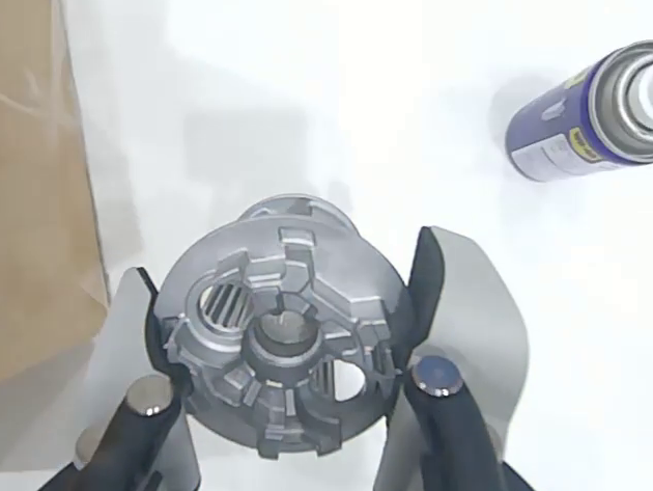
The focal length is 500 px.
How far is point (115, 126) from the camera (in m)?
0.29
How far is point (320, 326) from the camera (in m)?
0.11
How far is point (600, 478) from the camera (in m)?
0.29
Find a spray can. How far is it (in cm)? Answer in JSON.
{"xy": [599, 111], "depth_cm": 19.1}
